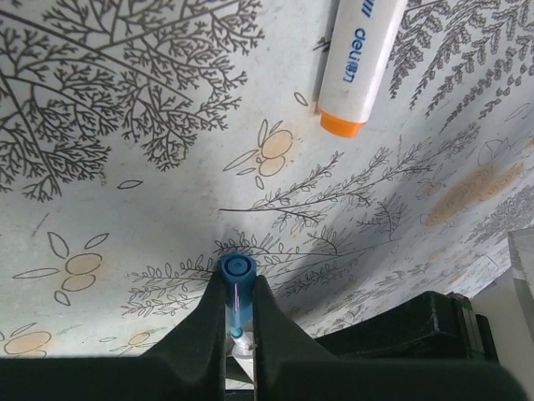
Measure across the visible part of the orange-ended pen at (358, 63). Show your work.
True span ≈ 1.3 cm
Opposite edges: (328, 55), (384, 71)
Apparent span = √((384 − 328)² + (71 − 55)²) = 58 px
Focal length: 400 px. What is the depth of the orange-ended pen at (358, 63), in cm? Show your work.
Distance from the camera = focal length × true span / apparent span = 400 × 1.3 / 58 = 9.0 cm
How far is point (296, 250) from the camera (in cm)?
16.5
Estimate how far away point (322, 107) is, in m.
0.100
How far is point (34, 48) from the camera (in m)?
0.062
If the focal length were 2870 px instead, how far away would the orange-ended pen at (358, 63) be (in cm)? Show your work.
Distance from the camera = focal length × true span / apparent span = 2870 × 1.3 / 58 = 64.3 cm
